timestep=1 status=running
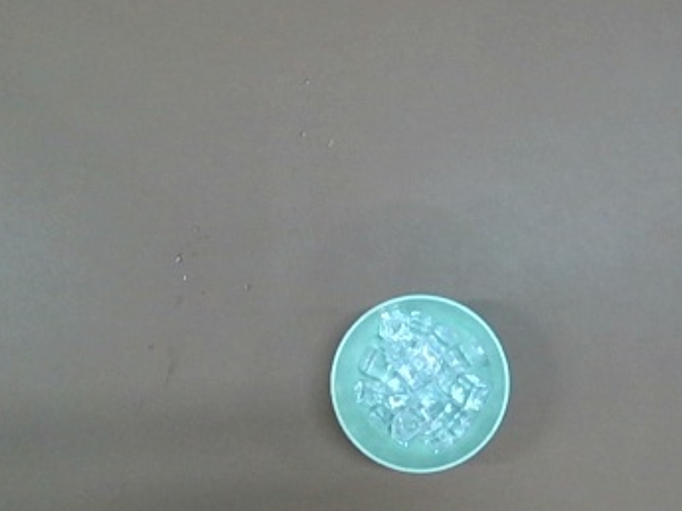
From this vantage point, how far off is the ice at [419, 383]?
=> 59.9 centimeters
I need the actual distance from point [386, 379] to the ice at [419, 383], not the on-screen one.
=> 2.7 centimeters
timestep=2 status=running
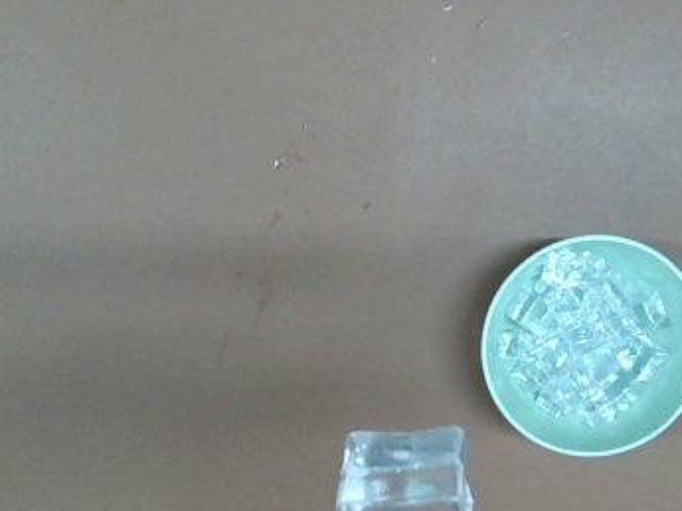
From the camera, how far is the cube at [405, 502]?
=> 15.2 centimeters
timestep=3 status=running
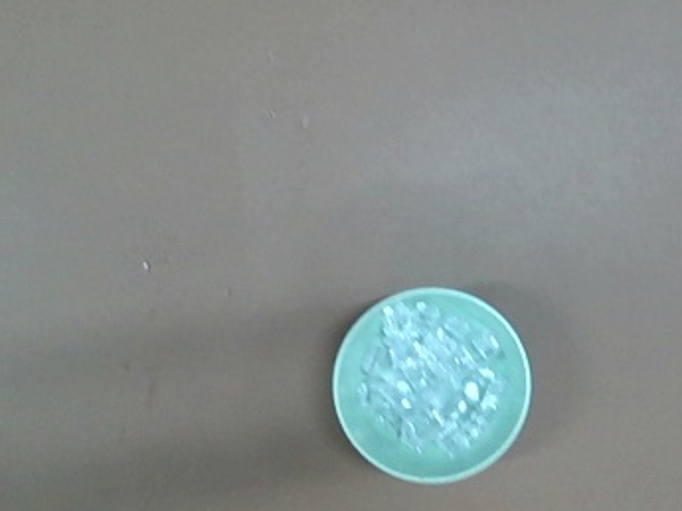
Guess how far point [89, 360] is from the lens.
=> 59.2 centimeters
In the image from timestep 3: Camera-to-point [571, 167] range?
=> 55.4 centimeters
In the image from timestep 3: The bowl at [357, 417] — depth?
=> 54.1 centimeters
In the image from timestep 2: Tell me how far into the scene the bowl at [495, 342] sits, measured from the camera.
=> 45.6 centimeters
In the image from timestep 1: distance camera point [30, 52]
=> 68.3 centimeters
